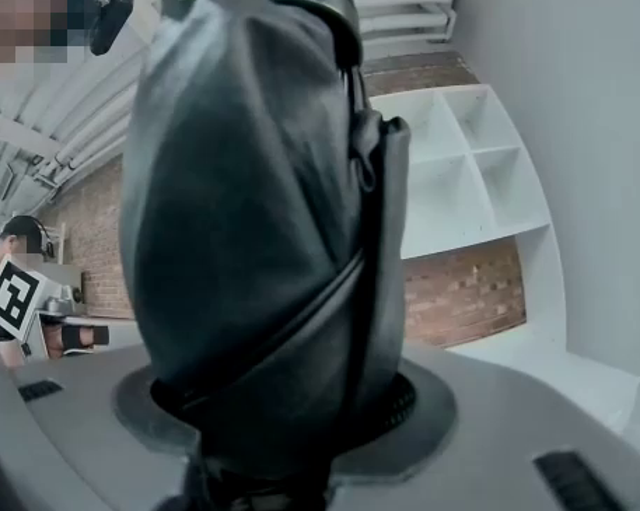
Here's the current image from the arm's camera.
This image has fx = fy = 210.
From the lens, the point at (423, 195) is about 89.6 cm away.
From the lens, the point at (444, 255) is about 93.8 cm away.
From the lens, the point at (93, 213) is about 129.6 cm away.
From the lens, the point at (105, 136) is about 103.4 cm away.
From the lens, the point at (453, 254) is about 93.2 cm away.
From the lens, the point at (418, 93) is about 68.9 cm away.
